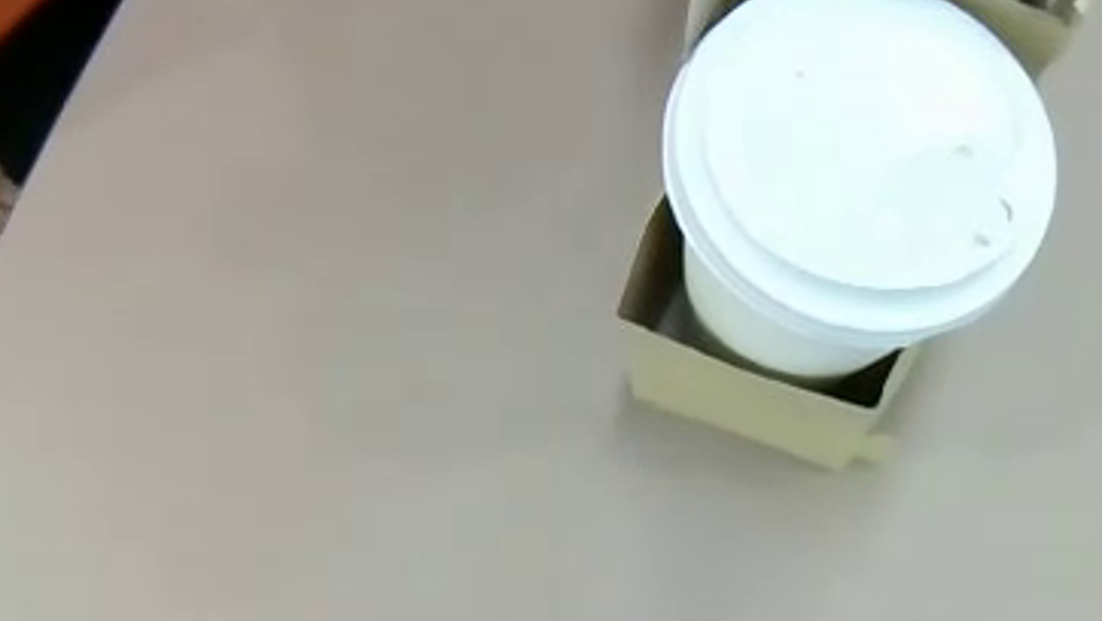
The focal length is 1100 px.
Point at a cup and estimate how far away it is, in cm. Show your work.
Position in the image: (859, 162)
Opposite edges: (673, 208), (1049, 131)
Size in the image = sqrt((1049 - 673)^2 + (208 - 131)^2) = 384 px
True size ≈ 8.9 cm
Depth = focal length * true size / size in the image = 1100 * 8.9 / 384 = 25.5 cm
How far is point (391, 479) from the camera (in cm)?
40.3
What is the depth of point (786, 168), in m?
0.238
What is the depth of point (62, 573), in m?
0.394
